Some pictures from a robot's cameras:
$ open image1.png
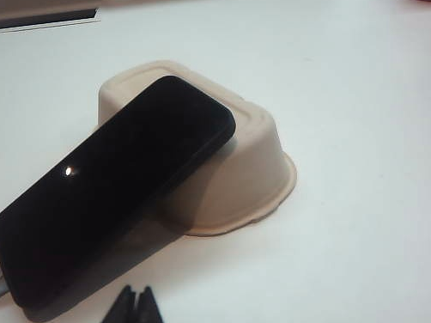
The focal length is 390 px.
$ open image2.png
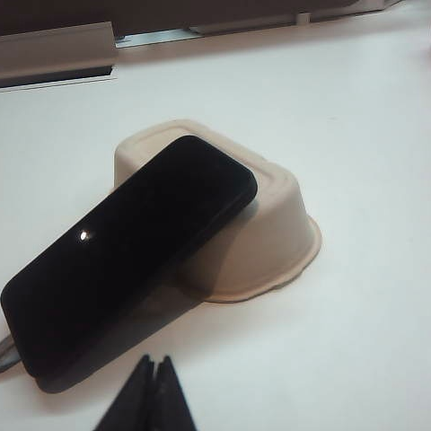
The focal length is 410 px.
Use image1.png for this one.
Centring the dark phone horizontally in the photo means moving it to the right.
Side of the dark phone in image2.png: left.
